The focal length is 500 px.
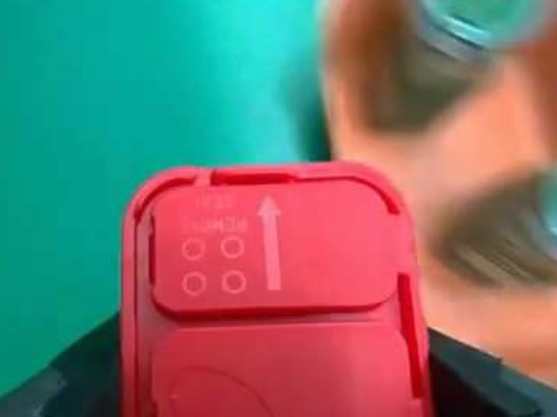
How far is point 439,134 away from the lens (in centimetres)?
29.8

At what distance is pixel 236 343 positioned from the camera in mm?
72

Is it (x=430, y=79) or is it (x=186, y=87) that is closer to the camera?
(x=430, y=79)

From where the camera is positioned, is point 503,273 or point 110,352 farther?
point 503,273

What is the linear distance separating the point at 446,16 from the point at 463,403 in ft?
0.619

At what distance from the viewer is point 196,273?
0.075 metres

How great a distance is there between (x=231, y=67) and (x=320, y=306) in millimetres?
257

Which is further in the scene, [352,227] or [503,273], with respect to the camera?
[503,273]

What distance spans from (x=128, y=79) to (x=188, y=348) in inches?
10.42

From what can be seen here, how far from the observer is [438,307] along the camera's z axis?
28.1 cm

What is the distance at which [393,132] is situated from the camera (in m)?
0.292

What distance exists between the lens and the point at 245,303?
0.074 m

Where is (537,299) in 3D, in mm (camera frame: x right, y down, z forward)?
(137, 50, 286)

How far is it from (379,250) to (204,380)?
0.033 m

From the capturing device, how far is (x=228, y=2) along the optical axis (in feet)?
1.040

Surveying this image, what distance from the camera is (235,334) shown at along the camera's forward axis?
0.073m

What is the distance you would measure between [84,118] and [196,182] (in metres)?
0.244

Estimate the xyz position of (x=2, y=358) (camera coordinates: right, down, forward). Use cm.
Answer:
(-15.9, 8.6, 26.6)

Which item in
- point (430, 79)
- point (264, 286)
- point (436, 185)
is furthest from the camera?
point (436, 185)

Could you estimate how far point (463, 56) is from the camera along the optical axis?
8.82 inches

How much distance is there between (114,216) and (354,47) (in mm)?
159

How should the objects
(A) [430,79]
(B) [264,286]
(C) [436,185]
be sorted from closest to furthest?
(B) [264,286] → (A) [430,79] → (C) [436,185]

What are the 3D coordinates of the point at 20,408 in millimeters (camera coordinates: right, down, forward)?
(-32, 25, 57)
